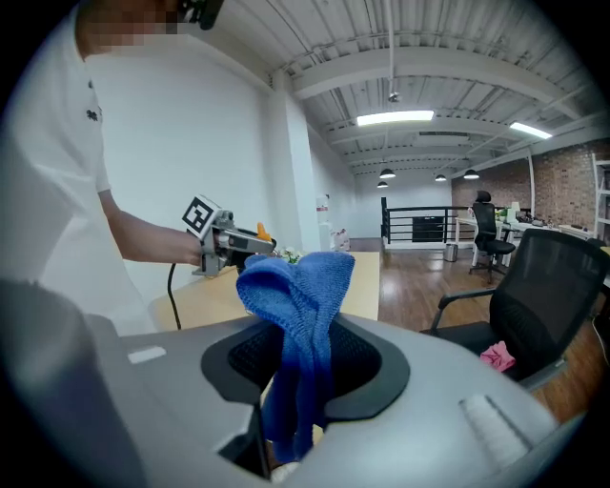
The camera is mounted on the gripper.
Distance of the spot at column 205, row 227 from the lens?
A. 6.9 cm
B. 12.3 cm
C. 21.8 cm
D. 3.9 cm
C.
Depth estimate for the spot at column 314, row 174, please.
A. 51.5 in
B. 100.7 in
B.
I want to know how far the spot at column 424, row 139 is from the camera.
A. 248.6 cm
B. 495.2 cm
A.
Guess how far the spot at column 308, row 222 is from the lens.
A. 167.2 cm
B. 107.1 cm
A.
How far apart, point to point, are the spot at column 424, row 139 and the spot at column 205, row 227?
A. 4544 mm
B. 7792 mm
A.
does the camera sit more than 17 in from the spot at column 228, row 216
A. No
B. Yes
A.
